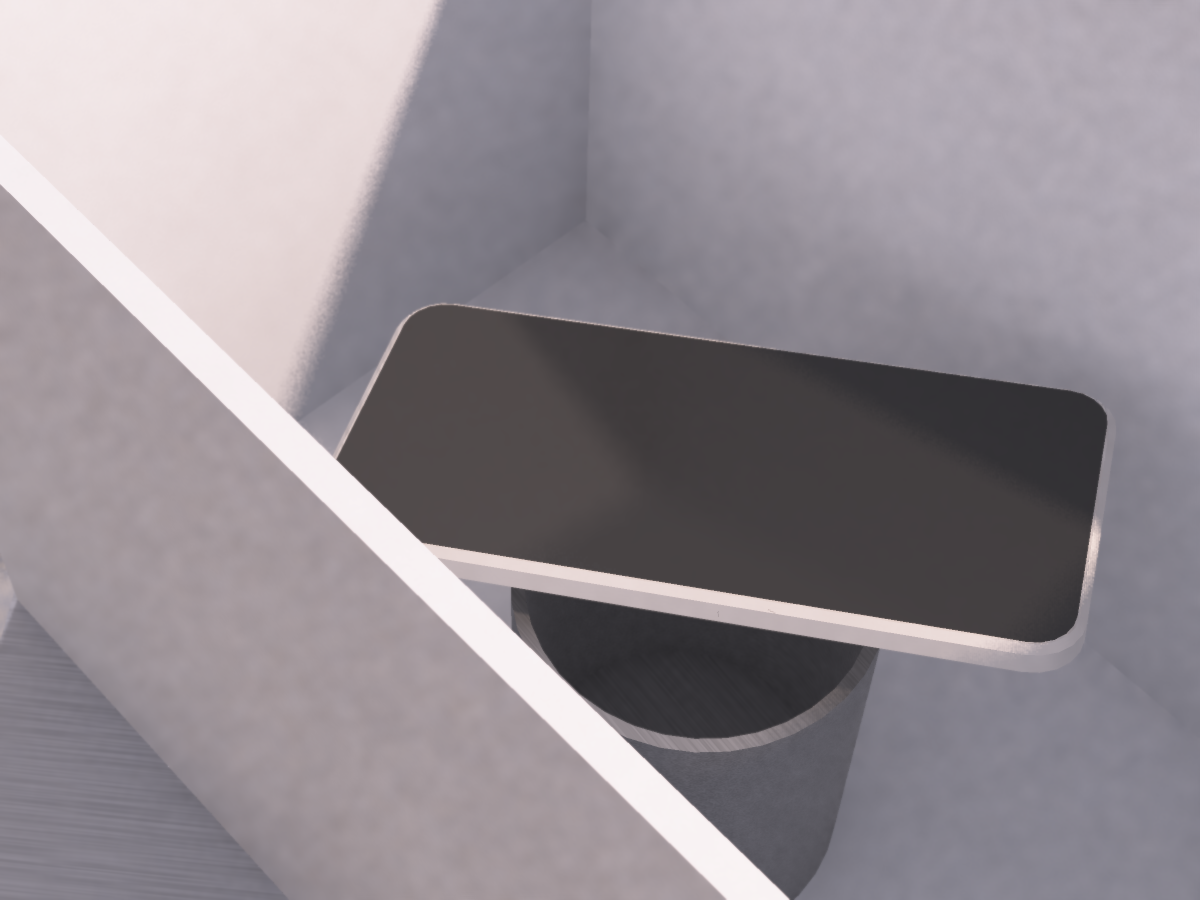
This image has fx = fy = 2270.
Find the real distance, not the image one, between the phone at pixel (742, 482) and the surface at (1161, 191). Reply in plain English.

About 10.3 centimeters apart.

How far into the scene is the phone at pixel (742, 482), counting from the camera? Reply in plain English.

Somewhere near 47.1 centimeters.

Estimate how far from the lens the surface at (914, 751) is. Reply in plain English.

Its depth is about 56.4 centimeters.

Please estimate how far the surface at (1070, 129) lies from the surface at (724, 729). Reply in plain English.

I'd say 17.6 centimeters.

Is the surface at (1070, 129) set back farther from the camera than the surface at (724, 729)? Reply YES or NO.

NO.

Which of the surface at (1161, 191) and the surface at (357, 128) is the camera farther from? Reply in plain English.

Farther: the surface at (357, 128)

